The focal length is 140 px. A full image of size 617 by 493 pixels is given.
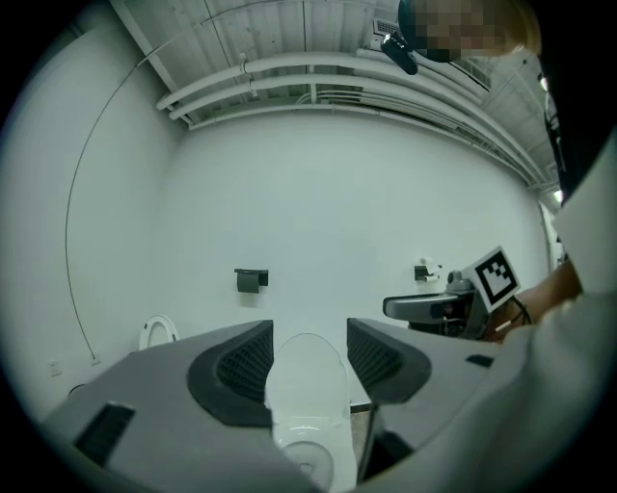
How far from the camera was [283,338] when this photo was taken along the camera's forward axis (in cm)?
79.6

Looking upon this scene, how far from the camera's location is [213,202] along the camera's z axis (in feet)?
3.184

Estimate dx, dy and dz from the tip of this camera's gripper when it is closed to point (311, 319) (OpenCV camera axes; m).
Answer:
(0.005, 0.384, 0.704)

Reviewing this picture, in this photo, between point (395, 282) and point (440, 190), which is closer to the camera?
point (395, 282)

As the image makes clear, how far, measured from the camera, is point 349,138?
103.8 centimetres

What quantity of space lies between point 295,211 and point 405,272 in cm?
82.9

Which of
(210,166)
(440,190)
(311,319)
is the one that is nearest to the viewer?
(311,319)

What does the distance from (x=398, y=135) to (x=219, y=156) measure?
166.5 centimetres

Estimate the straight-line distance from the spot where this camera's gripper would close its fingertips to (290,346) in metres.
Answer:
0.591

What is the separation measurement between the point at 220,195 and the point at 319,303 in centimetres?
105.1

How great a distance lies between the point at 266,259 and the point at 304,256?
0.776 ft

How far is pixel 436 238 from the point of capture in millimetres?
872

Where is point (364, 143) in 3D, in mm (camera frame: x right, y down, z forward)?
(460, -857, 1024)

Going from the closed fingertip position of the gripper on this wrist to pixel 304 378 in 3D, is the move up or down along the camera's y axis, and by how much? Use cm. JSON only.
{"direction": "down", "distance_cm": 51.4}

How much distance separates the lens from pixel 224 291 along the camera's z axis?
2.808 feet

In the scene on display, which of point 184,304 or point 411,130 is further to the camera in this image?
point 411,130

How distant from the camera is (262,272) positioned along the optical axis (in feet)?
2.559

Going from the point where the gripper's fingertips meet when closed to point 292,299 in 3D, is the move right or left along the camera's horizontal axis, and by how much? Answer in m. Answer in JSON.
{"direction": "left", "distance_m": 0.111}

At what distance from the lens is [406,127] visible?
3.509ft

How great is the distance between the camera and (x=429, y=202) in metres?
0.921

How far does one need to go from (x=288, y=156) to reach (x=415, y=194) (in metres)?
1.015

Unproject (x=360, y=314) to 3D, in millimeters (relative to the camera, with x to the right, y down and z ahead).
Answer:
(305, 415, 810)

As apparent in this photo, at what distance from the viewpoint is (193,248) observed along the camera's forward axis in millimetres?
912

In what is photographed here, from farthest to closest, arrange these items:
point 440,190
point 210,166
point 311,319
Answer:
point 210,166
point 440,190
point 311,319

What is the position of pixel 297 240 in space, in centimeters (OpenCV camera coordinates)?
(-7.7, -3.8, 89.9)

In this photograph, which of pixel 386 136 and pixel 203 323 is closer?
pixel 203 323

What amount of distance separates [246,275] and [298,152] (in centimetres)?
97.3
